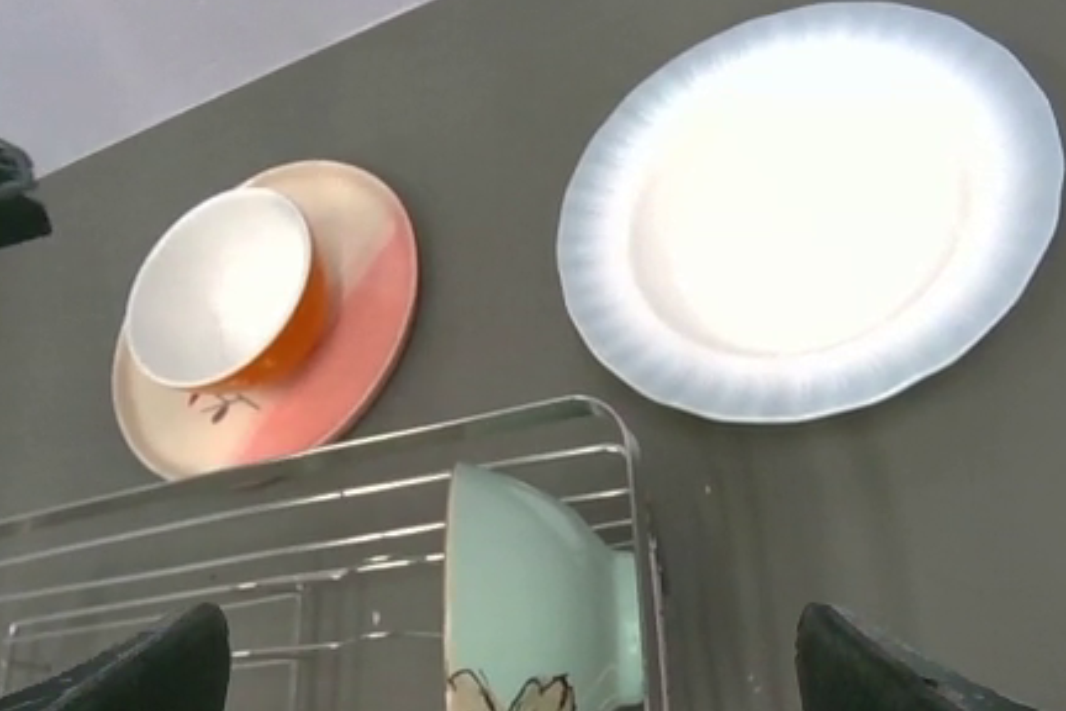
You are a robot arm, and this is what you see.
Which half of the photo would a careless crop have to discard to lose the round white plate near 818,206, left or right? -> right
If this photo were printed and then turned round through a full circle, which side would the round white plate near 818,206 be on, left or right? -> right
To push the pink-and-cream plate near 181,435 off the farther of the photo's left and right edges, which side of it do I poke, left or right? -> left
